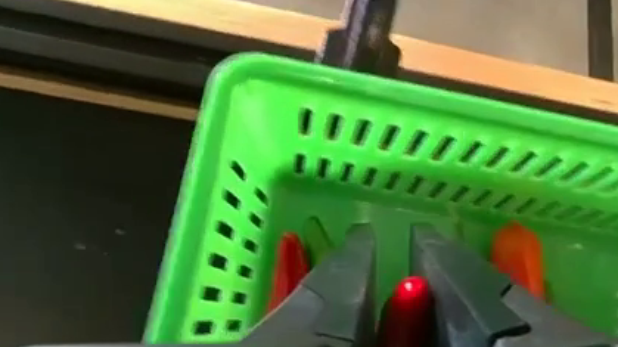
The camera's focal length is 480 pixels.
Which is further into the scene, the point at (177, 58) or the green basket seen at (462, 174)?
My answer is the point at (177, 58).

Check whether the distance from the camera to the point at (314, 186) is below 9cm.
No.

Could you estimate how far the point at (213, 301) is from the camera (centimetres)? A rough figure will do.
The depth is 11cm.

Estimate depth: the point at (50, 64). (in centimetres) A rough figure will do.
Estimated at 16cm.

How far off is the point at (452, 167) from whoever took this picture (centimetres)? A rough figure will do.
Around 13cm.

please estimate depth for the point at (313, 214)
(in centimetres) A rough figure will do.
The point at (313, 214) sits about 15cm away.

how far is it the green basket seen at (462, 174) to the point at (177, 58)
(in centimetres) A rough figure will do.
Approximately 9cm.

